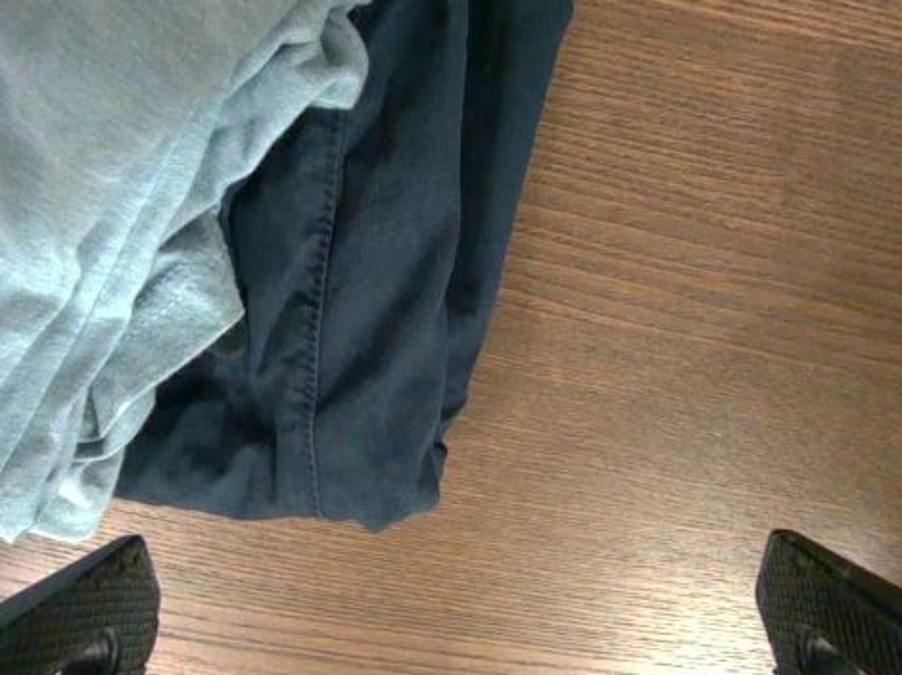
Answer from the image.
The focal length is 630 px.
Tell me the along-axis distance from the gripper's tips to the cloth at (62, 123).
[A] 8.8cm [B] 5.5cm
B
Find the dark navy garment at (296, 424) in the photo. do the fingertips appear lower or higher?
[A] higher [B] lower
B
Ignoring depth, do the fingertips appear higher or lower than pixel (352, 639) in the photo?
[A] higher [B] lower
A
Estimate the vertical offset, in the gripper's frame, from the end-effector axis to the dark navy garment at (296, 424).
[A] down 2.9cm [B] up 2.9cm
A
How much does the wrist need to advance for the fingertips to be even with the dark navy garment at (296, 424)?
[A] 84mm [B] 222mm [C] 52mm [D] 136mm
A
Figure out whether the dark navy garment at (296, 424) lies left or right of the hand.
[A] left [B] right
A
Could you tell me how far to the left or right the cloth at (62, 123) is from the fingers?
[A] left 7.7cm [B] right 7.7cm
A
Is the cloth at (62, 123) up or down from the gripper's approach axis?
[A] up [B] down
A
